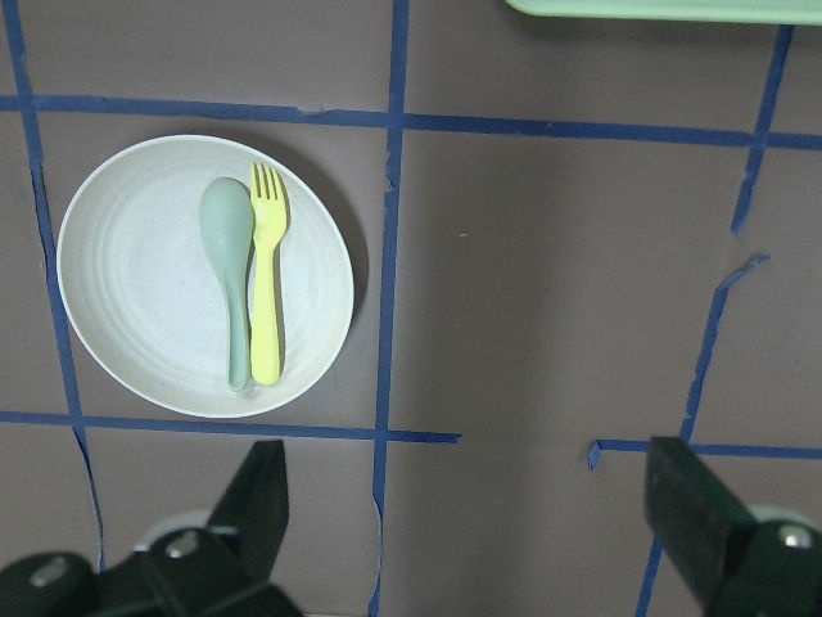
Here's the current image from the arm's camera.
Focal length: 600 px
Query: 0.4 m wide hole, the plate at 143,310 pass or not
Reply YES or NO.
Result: YES
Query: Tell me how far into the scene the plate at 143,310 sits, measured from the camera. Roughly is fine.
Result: ~43 cm
